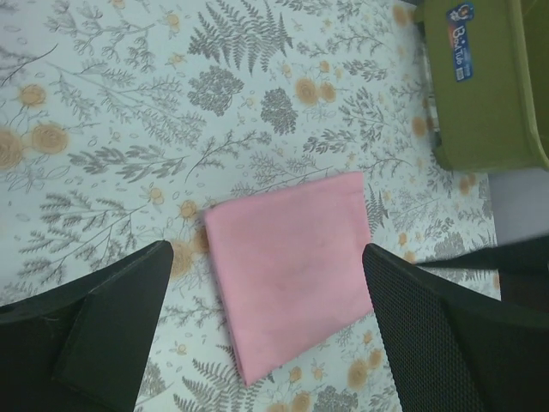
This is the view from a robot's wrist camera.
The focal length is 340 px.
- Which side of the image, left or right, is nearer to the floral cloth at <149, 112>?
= left
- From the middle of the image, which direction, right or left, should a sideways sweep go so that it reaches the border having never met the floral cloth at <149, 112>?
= right
